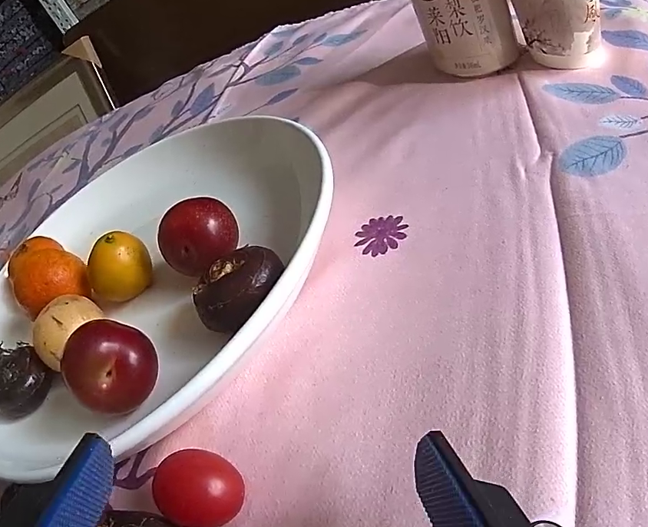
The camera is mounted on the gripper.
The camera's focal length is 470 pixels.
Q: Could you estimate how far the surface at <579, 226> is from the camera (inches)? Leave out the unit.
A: 6.9
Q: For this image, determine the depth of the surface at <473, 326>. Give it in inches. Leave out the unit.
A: 6.5
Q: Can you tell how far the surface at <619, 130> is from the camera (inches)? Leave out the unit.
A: 7.9
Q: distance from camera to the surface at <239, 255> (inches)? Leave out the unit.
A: 7.6
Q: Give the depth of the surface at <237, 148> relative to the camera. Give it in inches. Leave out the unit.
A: 11.6
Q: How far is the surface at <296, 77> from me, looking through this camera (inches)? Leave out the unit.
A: 15.6
